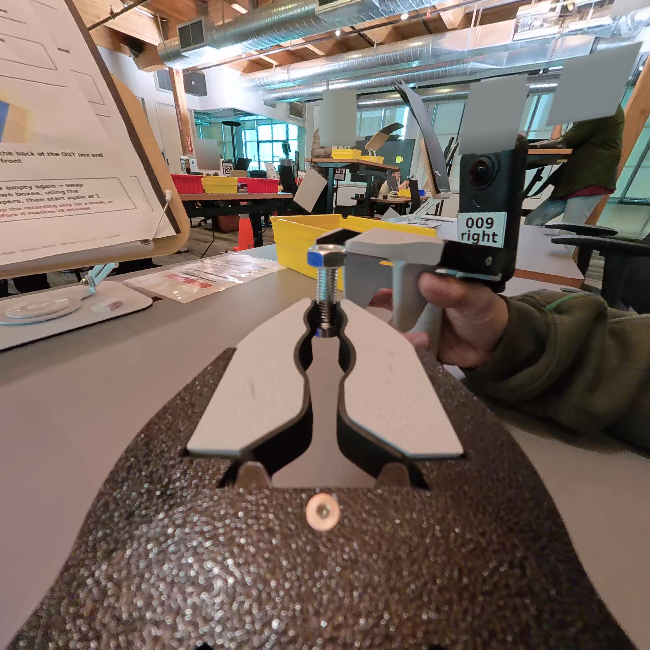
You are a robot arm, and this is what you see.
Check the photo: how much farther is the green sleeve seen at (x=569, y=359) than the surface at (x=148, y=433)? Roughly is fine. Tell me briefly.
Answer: The gap is 13 centimeters.
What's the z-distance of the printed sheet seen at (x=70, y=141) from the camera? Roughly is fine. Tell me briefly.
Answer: That's 30 centimeters.
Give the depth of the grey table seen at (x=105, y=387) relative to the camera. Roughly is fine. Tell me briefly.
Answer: It's roughly 25 centimeters from the lens.
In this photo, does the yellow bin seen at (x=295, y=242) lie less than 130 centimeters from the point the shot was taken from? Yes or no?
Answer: yes
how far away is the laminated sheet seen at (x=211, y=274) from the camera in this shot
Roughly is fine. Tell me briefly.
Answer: Maybe 55 centimeters.
